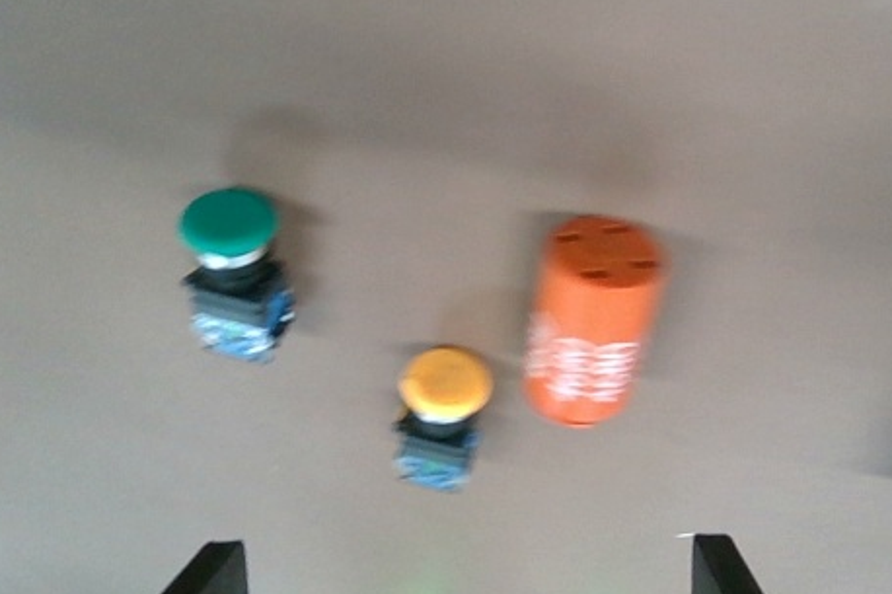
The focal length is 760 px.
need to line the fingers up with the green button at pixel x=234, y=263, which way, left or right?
Looks like left.
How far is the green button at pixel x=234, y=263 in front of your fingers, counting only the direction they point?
Still 151 mm.
